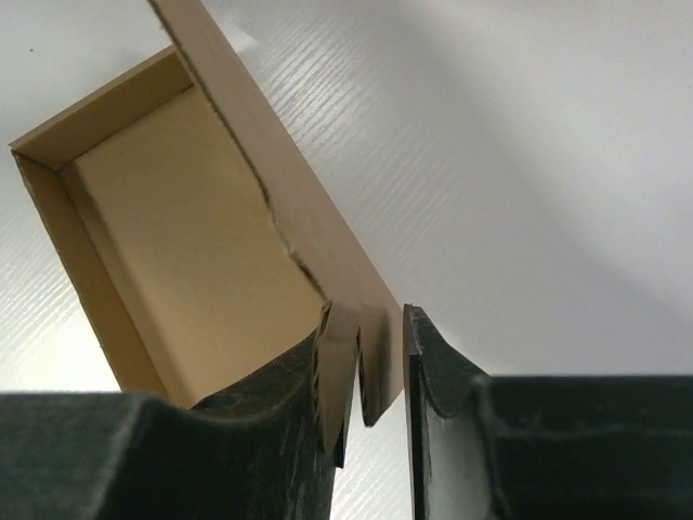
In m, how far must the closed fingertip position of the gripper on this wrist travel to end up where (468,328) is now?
0.110

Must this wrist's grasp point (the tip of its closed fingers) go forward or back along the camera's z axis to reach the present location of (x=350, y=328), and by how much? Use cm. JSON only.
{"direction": "back", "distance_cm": 2.3}

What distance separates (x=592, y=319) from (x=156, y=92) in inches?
10.92

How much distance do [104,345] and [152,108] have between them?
0.142 meters

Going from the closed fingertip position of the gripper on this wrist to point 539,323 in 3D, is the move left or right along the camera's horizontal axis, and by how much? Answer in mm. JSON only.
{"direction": "right", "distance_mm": 91}

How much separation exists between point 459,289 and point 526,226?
0.165 ft

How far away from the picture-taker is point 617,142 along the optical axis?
0.245 m

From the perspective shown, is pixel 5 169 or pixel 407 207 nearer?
pixel 407 207

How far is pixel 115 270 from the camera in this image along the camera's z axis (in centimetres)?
28.2

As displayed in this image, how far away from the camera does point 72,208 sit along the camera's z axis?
0.291 m

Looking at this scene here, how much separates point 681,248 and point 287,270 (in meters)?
0.212

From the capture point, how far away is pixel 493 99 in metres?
0.262

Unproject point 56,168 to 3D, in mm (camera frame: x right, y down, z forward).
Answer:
(-172, -55, 298)

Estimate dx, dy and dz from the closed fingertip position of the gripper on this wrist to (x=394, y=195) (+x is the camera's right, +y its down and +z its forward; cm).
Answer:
(1.7, -5.4, 11.3)

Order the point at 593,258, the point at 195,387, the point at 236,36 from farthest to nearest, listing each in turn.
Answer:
the point at 236,36, the point at 195,387, the point at 593,258

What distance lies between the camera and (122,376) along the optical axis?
0.245 m

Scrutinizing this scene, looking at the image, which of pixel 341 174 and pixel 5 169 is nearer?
pixel 341 174

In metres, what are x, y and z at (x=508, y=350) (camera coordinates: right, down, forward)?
(0.084, 0.047, 0.237)

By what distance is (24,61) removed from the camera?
1.051 ft

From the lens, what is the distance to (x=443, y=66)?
271 mm

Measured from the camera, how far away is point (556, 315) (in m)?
0.236

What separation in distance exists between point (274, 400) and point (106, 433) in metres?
0.046

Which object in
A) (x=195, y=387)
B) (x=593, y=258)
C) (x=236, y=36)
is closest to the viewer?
(x=593, y=258)

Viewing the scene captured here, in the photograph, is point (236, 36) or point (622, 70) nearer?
point (622, 70)

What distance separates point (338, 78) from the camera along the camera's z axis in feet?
0.922

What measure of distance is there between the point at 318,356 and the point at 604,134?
0.227m

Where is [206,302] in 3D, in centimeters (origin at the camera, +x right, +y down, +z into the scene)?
(-7.6, 2.4, 26.9)
